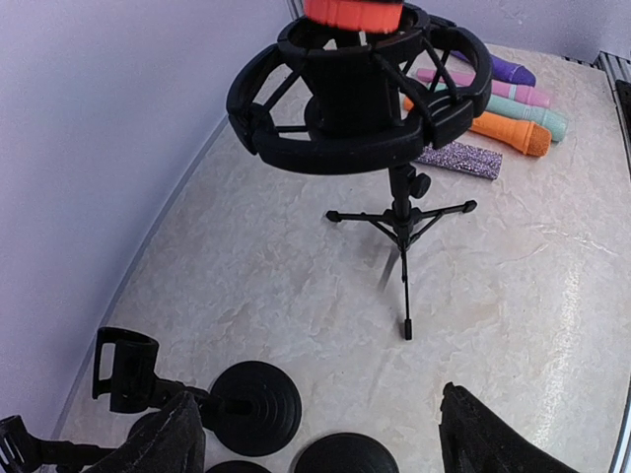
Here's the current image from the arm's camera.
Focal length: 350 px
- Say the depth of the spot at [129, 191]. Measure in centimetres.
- About 50.2 centimetres from the camera.
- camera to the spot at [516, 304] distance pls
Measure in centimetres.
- That's 34.5 centimetres.
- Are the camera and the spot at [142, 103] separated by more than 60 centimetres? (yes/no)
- No
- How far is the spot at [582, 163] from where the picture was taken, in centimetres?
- Somewhere near 40.3 centimetres.
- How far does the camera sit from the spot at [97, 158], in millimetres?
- Approximately 433 millimetres.
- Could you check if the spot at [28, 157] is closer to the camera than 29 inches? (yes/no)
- Yes
